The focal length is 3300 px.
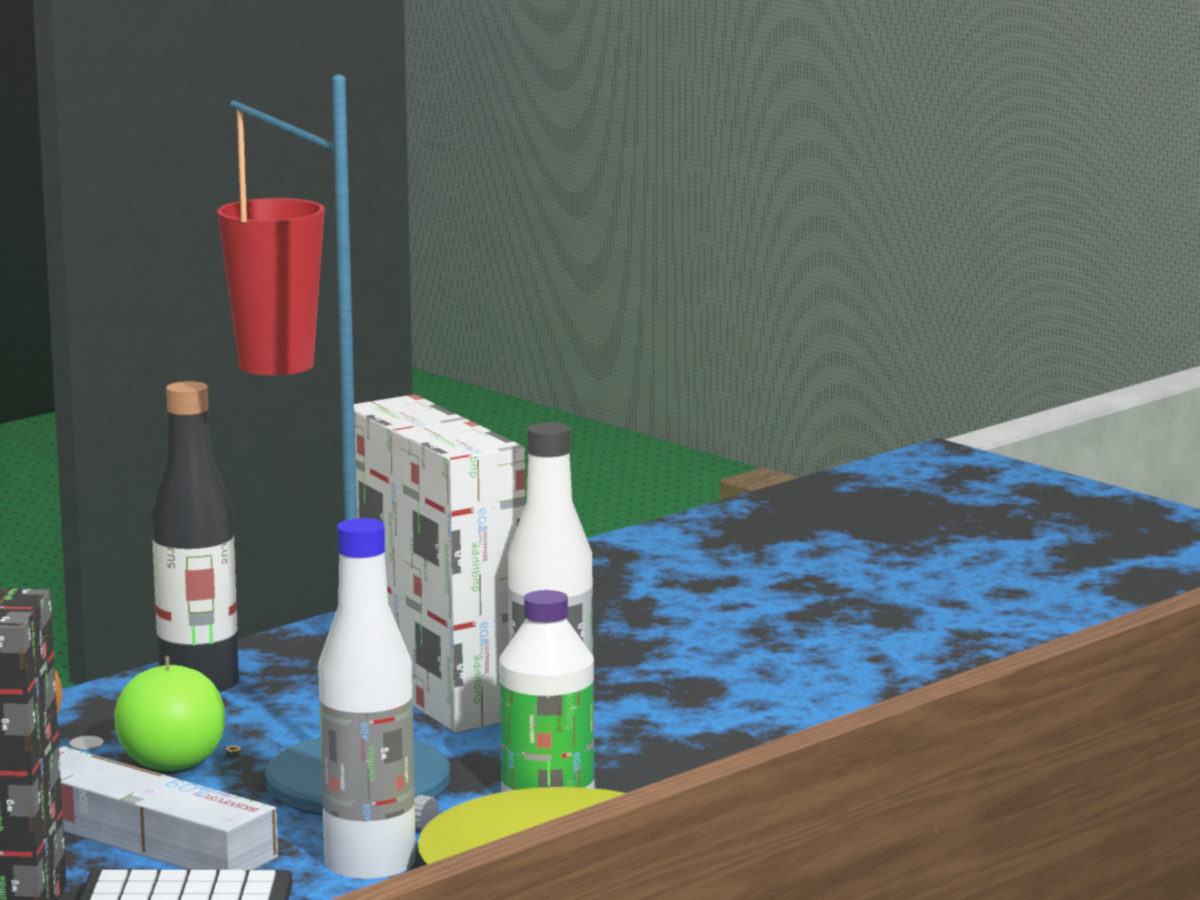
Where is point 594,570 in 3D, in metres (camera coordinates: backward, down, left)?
(-2.745, 0.100, 0.005)

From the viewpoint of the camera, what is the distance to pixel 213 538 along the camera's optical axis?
2439 mm

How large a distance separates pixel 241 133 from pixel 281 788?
0.450 m

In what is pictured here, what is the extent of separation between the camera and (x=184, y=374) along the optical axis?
4.842 m

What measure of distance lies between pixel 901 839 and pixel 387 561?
61.3cm

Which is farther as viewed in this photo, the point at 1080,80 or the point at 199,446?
the point at 1080,80

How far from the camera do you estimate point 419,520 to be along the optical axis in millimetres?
2388

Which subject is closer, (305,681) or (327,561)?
(305,681)

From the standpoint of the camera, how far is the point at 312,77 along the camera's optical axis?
16.042 ft

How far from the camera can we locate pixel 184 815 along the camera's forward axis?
2.152 metres

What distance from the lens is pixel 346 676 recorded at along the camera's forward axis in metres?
2.107

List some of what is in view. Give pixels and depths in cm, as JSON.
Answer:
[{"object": "coin", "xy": [86, 743], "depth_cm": 237.0}, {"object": "bottle", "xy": [194, 548], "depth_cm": 243.5}]

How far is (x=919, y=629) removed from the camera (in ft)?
8.531

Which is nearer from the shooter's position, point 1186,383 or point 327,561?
point 1186,383

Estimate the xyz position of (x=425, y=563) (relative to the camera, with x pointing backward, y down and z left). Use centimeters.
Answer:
(-239.0, 8.2, 12.6)

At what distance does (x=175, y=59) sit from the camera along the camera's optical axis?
15.470ft

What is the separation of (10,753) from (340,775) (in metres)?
0.219

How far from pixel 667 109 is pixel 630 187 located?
184mm
